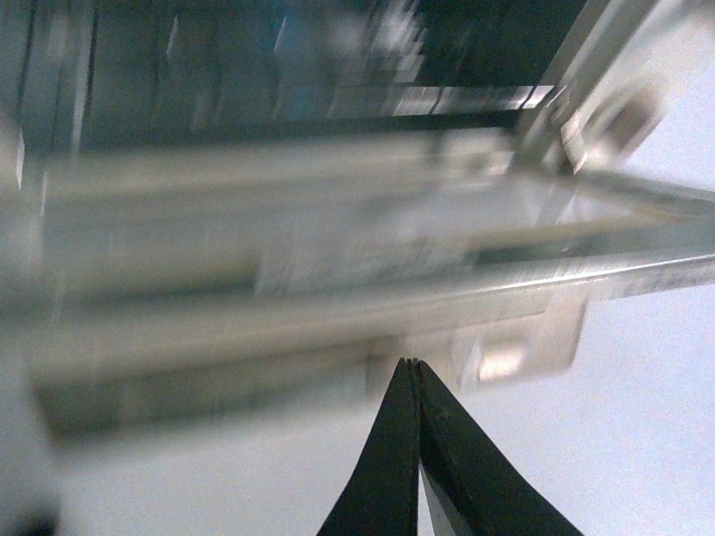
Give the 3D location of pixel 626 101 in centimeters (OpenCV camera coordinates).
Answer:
(13.4, -8.6, 22.0)

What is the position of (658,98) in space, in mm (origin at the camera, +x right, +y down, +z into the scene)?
(152, -88, 223)

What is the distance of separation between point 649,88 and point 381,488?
0.779 feet

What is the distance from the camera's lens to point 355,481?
2.62 inches

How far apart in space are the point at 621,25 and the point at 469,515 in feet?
0.678

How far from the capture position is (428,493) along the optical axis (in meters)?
0.085

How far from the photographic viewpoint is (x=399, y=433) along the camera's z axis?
7.5cm

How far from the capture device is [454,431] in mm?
76

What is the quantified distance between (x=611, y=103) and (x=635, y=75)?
0.66 inches

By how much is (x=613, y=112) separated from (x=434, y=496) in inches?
8.75

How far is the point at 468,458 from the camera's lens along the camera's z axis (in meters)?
0.070

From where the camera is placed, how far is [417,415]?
3.15 inches

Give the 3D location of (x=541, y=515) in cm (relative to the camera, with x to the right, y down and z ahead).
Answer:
(2.5, 3.3, 6.0)

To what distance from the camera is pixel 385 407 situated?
82mm

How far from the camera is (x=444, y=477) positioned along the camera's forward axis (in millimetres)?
74

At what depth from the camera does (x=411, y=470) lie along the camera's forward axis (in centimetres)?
6.8
